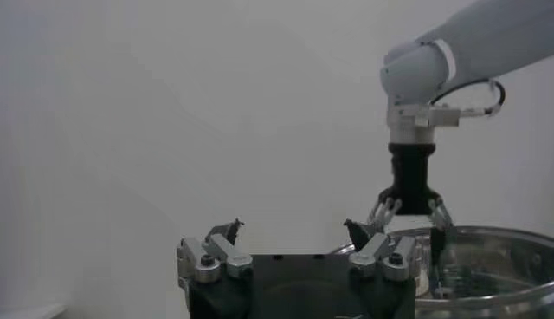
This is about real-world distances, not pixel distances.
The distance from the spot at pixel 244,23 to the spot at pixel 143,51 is 24.8 cm.
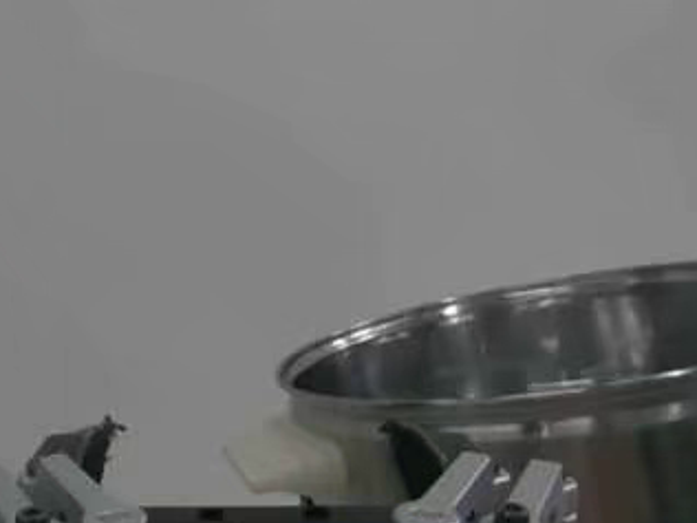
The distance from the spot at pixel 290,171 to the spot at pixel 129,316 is 20.1 cm.
